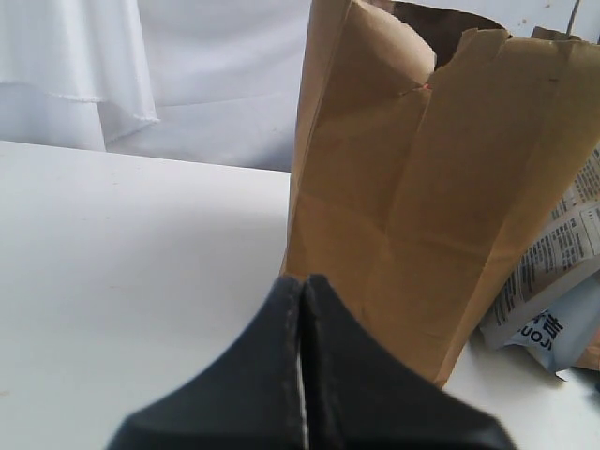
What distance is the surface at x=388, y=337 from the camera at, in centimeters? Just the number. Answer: 36.0
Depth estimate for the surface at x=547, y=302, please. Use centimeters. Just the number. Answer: 37.6
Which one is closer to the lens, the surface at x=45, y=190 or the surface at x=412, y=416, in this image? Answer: surface at x=412, y=416
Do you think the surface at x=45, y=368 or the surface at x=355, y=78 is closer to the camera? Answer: surface at x=355, y=78
